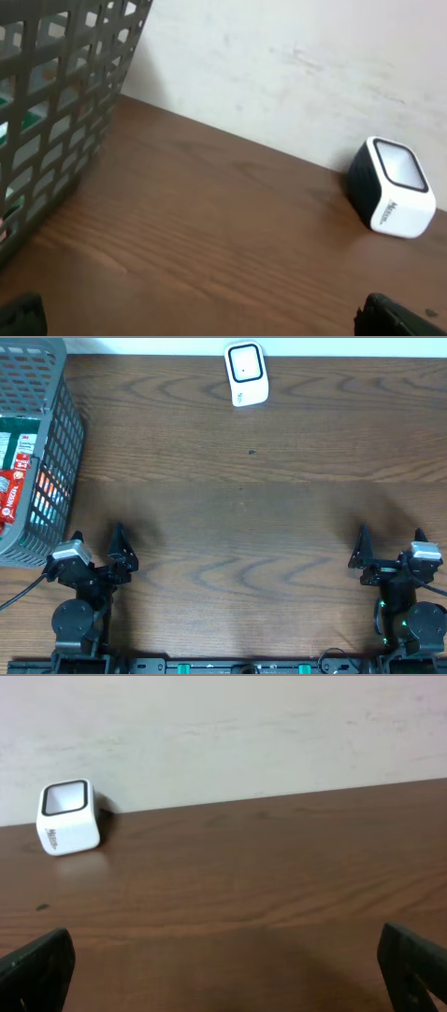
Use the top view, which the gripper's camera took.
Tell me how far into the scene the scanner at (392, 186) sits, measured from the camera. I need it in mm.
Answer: 503 millimeters
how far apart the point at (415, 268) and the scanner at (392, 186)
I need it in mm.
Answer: 103 millimeters
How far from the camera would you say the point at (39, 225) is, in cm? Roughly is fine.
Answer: 32 centimeters
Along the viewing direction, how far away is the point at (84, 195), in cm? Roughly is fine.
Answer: 38 centimeters
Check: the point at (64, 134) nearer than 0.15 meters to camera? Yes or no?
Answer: No
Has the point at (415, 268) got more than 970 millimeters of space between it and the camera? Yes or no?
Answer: No
